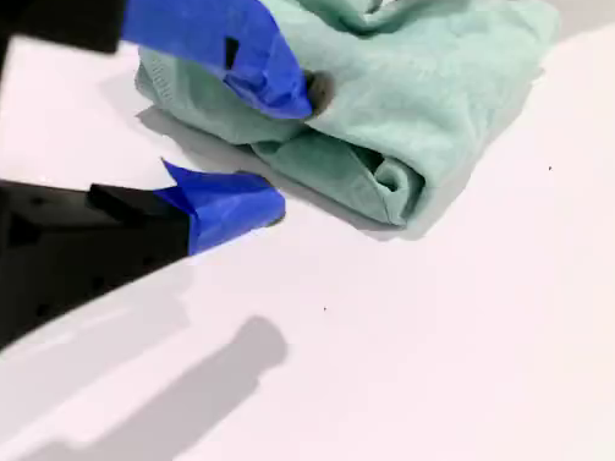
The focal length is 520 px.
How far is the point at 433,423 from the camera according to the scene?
0.425 feet

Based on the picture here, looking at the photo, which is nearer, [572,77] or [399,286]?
[399,286]

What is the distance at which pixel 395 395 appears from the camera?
0.14 meters

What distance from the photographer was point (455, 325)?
14.9 cm

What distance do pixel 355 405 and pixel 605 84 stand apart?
0.20 m

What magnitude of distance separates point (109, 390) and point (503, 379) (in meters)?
0.10

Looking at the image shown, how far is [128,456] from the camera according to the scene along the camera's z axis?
0.424 feet

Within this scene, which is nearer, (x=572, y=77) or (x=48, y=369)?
(x=48, y=369)

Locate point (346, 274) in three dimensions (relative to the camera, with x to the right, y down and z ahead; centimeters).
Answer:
(1.2, 1.5, 16.4)

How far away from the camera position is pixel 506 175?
0.638 feet

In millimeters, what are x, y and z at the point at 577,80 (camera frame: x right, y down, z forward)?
(125, -77, 241)

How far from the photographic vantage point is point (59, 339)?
0.15m

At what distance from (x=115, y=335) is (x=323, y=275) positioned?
6.2 cm

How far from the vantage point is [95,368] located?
5.64 inches

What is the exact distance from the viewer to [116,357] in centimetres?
14.5

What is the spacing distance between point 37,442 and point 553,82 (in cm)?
24.7

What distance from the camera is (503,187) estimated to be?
19.0 cm

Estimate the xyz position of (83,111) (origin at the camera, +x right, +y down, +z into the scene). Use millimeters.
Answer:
(-100, -59, 240)

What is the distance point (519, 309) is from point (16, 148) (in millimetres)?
200

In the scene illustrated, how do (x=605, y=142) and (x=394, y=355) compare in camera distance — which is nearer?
(x=394, y=355)

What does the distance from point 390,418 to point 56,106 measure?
0.21 metres
